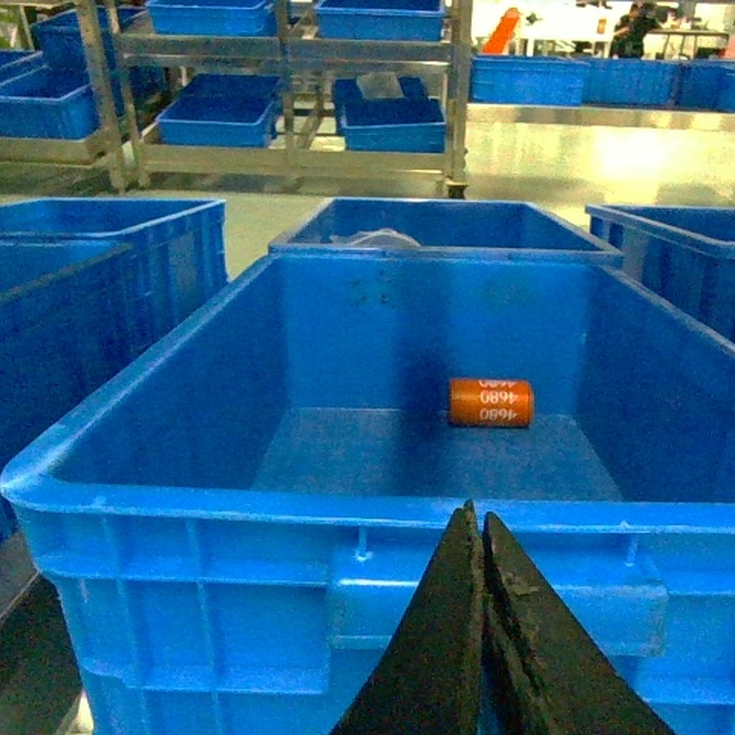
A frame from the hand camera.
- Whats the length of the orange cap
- Around 8 centimeters.
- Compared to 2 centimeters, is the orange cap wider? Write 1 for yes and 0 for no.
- 1
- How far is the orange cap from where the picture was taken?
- Around 58 centimeters.
